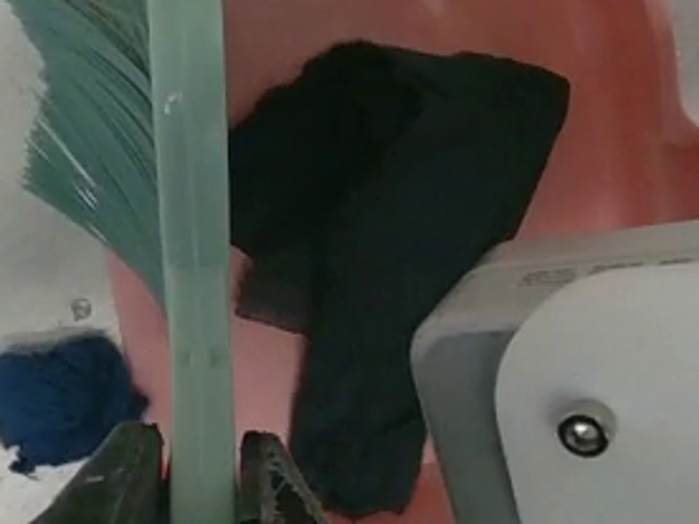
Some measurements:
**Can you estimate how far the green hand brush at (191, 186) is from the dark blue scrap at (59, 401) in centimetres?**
14.0

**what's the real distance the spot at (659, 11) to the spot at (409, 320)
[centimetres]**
8.3

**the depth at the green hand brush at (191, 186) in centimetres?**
12.1

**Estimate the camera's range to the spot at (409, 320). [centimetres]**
24.9

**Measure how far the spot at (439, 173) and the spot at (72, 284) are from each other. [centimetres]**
8.7

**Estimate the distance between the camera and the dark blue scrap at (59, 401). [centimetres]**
24.6

